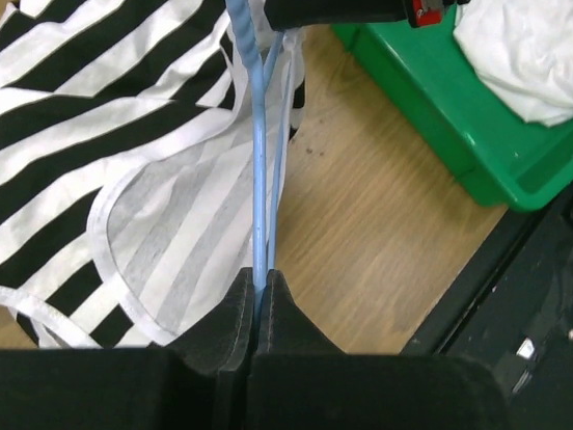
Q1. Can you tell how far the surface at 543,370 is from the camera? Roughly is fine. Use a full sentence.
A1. The surface at 543,370 appears at a camera distance of 34 cm.

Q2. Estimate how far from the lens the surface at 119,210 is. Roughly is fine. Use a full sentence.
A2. From the viewpoint of this photo, the surface at 119,210 is 29 cm away.

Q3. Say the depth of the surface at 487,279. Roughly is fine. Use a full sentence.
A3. The estimated depth of the surface at 487,279 from the camera is 35 cm.

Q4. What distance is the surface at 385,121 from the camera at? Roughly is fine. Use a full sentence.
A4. Looking through the camera, the surface at 385,121 is about 37 cm away.

